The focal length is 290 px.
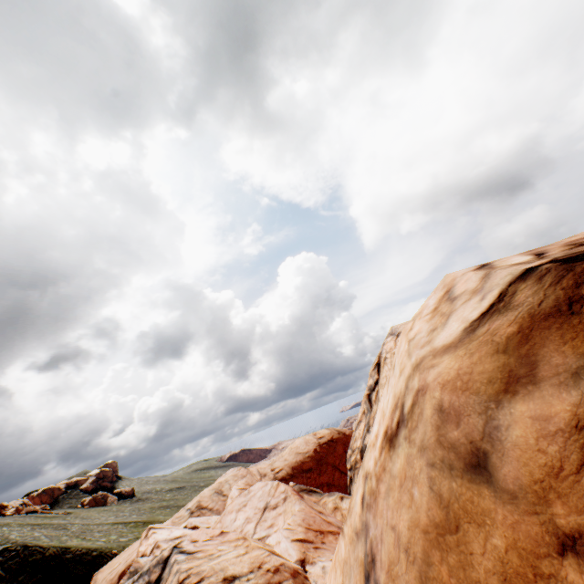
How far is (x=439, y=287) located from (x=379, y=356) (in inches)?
821

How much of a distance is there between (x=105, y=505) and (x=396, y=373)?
357ft

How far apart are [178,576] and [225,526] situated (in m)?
7.37

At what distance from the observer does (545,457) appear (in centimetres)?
120

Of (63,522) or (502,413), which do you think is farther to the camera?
(63,522)

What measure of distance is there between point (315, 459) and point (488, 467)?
28880mm

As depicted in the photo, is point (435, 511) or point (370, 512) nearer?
point (435, 511)

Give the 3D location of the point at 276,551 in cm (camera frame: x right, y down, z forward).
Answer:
(-62, 1005, 1130)

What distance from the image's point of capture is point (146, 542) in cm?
1443

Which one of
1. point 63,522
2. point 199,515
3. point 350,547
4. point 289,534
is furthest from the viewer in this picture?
point 63,522

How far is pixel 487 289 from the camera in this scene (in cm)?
201

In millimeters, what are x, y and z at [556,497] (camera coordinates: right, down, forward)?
(1024, 798, 1132)

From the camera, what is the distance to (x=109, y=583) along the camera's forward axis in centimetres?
2061

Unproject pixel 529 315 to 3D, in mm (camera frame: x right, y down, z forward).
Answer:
(1180, 115, 1449)

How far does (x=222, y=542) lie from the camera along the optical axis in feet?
36.9

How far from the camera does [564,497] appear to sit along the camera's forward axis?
3.64ft

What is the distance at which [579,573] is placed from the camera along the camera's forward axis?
41.0 inches

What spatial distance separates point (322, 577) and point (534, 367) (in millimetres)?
12233

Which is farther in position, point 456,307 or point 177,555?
point 177,555

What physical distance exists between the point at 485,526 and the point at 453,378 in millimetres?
663

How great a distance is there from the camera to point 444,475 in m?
1.57

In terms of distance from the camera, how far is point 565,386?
4.04ft

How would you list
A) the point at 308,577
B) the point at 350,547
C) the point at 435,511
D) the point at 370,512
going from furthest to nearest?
the point at 308,577
the point at 350,547
the point at 370,512
the point at 435,511
